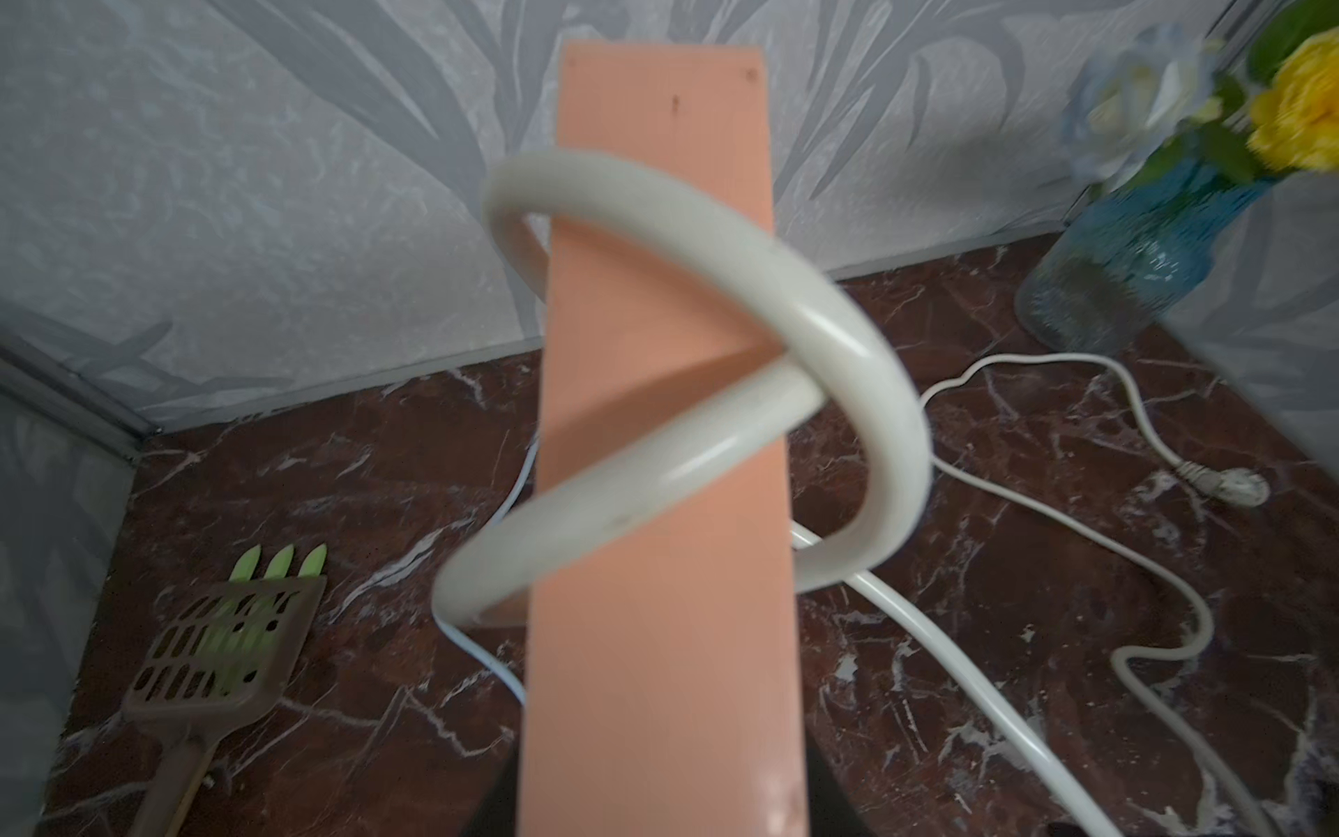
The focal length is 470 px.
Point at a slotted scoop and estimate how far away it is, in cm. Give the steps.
Pixel: (216, 669)
Edge pixels: (150, 647), (249, 723)
Span in pixels = √((249 − 150)² + (723 − 647)²) = 125 px
Physical span ≈ 8.8 cm
Depth = focal length × physical span / span in pixels = 470 × 8.8 / 125 = 33.1 cm
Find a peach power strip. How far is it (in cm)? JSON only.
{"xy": [662, 660], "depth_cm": 5.3}
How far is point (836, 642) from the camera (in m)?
0.375
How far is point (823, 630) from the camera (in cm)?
38.0
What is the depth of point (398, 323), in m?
0.478
